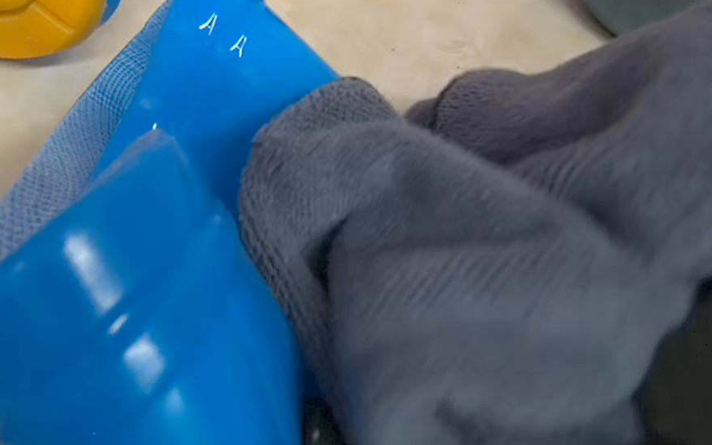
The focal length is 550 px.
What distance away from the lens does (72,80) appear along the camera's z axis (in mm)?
211

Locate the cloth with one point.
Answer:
[556,302]

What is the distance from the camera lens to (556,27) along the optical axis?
382 millimetres

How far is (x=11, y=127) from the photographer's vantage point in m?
0.190

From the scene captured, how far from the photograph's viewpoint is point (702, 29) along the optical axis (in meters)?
0.090

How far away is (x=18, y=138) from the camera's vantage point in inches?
7.47

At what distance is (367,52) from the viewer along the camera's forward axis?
293 mm
